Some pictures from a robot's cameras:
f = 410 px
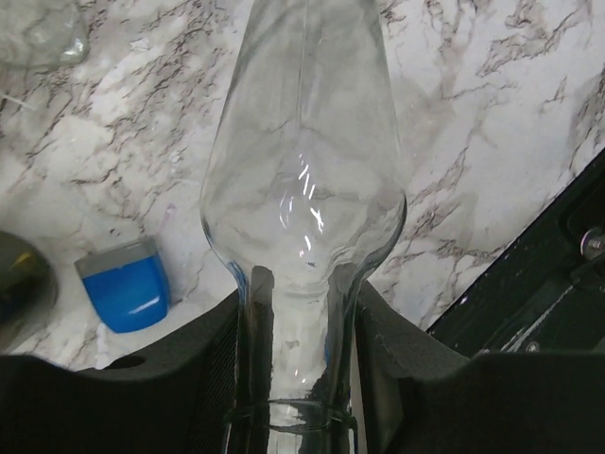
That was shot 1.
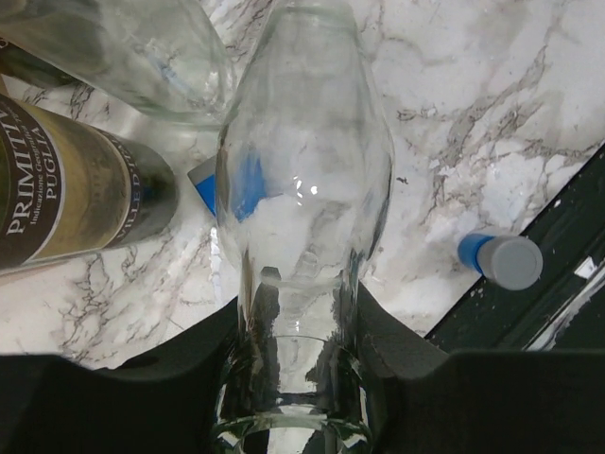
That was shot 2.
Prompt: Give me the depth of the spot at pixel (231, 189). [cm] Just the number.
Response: 11.1

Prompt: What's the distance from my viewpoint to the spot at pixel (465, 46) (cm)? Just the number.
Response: 29.2

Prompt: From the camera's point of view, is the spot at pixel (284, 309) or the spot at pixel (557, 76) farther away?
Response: spot at pixel (557, 76)

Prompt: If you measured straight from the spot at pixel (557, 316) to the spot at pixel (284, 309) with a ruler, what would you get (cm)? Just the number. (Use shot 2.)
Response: 28.7

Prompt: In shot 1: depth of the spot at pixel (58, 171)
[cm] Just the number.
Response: 25.5

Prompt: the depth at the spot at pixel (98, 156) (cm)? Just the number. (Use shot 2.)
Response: 19.3

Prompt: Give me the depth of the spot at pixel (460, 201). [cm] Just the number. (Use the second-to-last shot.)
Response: 29.7

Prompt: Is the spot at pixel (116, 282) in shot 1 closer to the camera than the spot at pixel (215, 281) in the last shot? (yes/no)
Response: yes

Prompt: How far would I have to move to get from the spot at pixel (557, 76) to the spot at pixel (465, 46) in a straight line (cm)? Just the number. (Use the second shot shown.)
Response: 7.3

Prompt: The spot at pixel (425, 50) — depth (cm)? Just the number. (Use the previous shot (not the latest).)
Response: 27.9

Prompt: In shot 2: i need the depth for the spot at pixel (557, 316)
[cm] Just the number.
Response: 29.7

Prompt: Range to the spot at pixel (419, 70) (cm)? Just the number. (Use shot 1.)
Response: 28.0

